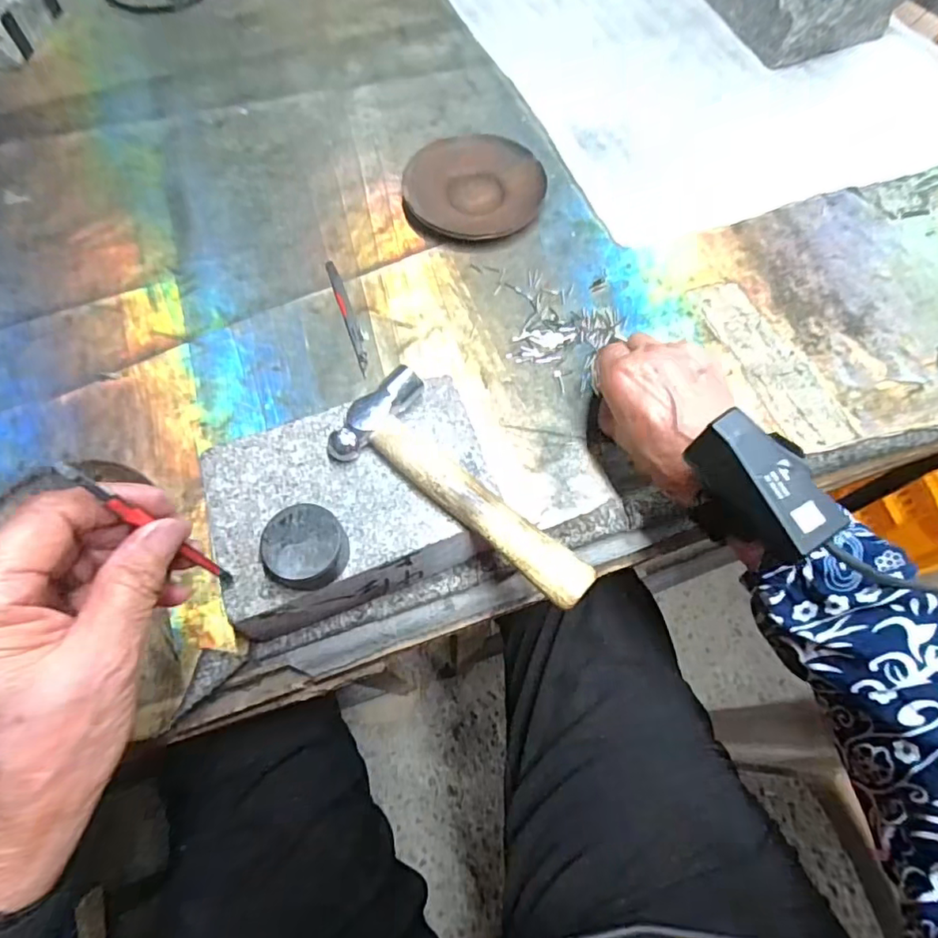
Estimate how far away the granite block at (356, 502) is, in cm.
31.6
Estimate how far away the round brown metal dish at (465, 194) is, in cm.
45.4
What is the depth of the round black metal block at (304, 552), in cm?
26.5
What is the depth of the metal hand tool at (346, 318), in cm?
40.7
